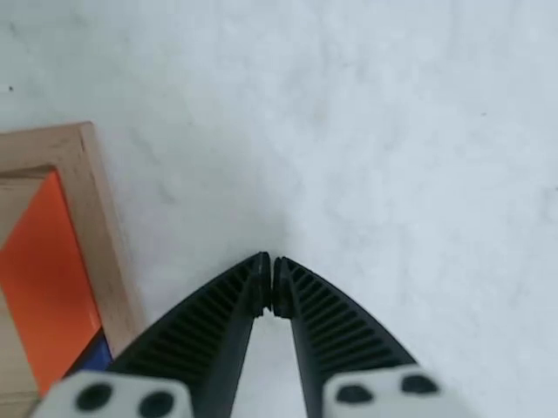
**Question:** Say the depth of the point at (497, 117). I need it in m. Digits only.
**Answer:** 0.112

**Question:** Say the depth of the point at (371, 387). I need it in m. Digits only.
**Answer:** 0.073

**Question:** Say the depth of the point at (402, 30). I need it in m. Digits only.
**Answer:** 0.104

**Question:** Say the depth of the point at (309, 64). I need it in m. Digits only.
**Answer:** 0.105

